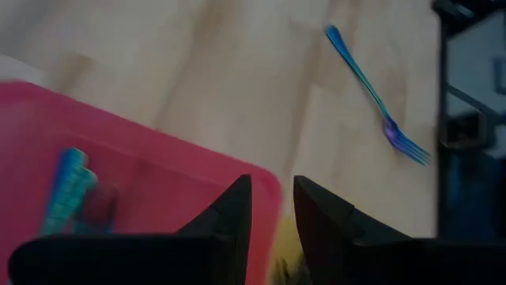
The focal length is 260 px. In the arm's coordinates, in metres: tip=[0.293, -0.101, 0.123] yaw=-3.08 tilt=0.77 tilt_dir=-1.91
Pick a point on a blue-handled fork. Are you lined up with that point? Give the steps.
Blue-handled fork: at (403, 143)
Spot straight below the gripper: (212, 214)
Error right in the picture ≈ 0.242 m
Error up in the picture ≈ 0.095 m
Picture right, in the arm's axes = (cos(yaw), sin(yaw)) = (cos(-3.08), sin(-3.08)) = (-0.998, -0.062)
Picture up, in the arm's axes = (-sin(yaw), cos(yaw)) = (0.062, -0.998)
Move = error right × picture right + error up × picture up = 0.242 × (-0.998, -0.062) + 0.095 × (0.062, -0.998) = (-0.236, -0.110) m
New position = tip + move = (0.293, -0.101) + (-0.236, -0.110) = (0.057, -0.211) m
Length of the move = √((-0.236)² + (-0.110)²) = 0.260 m
Lined up (within 0.02 m)? 0.260 ≥ 0.02, so no
